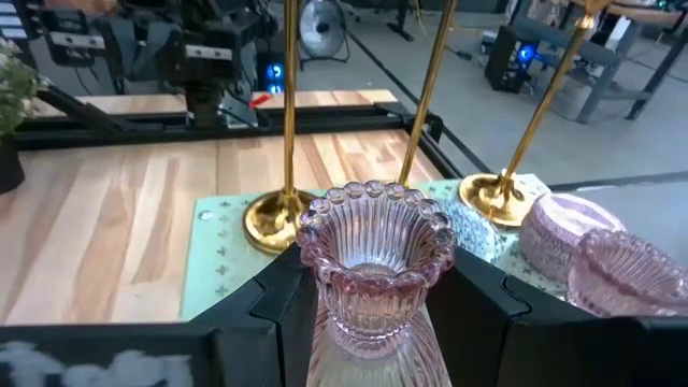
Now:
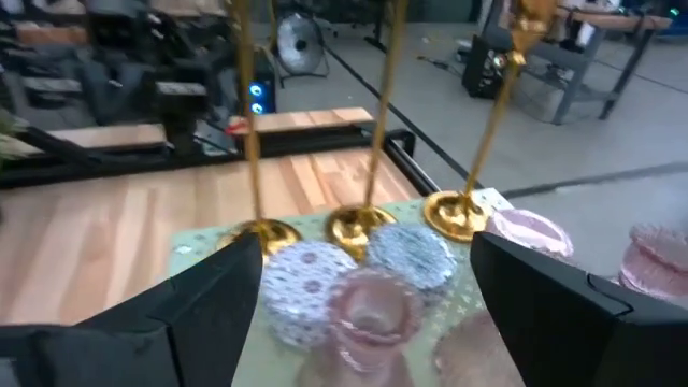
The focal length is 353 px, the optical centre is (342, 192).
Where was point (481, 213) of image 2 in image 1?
[521, 197]
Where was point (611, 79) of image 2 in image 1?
[643, 77]
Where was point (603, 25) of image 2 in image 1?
[641, 19]
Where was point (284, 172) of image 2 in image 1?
[306, 150]
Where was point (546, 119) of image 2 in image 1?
[571, 117]
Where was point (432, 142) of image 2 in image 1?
[451, 134]
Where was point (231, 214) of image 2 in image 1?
[252, 188]
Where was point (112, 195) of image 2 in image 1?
[133, 162]
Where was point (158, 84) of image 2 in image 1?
[185, 46]
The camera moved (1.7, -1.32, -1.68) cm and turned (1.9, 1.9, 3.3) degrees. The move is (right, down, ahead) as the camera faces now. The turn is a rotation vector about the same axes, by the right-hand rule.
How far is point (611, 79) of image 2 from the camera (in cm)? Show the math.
Same point in image 1: (643, 77)
Lens distortion: small
With the camera's turn undone = (643, 77) rotated by (-1.9, -1.9, -3.3) degrees = (614, 77)
Disparity in x = 614 - 611 = 3 px, too small to triangulate
Depth by eye ≈ 348.7 cm
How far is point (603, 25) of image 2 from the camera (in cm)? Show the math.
Same point in image 1: (641, 19)
Lens distortion: small
With the camera's turn undone = (641, 19) rotated by (-1.9, -1.9, -3.3) degrees = (607, 22)
Disparity in x = 607 - 603 = 4 px, too small to triangulate
Depth by eye ≈ 260.5 cm
